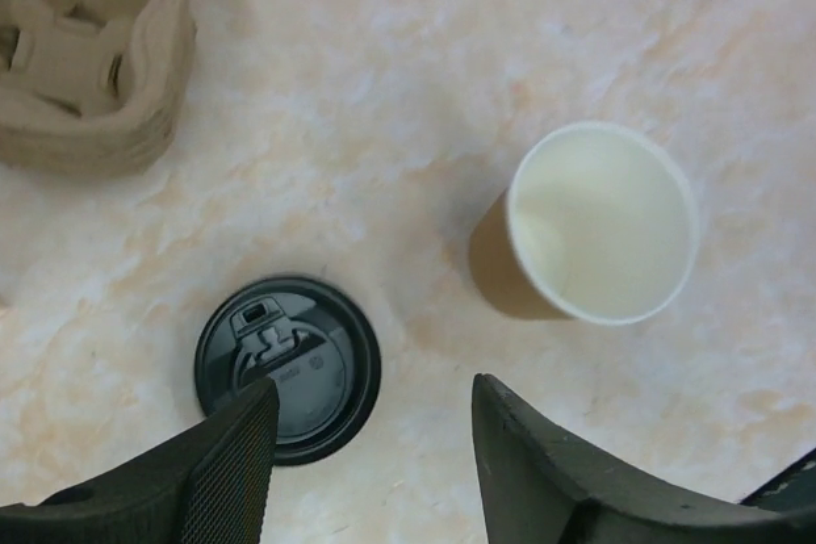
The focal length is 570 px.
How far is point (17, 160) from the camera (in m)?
0.23
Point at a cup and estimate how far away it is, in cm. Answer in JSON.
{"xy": [584, 242], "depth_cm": 31.9}
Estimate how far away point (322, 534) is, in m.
0.29
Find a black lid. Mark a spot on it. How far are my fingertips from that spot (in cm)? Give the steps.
Where the fingertips would meet: at (374, 389), depth ≈ 14.9 cm
Black lid: at (289, 331), depth ≈ 28.4 cm
Forward = object depth - fingertip depth = 28.4 - 14.9 = 13.5 cm
Right of the fingertips ≈ -4.2 cm
Down from the fingertips ≈ -1.1 cm
Distance = √(forward² + right² + down²) = √(13.5² + (-4.2)² + (-1.1)²) = 14.2 cm
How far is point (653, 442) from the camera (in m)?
0.33
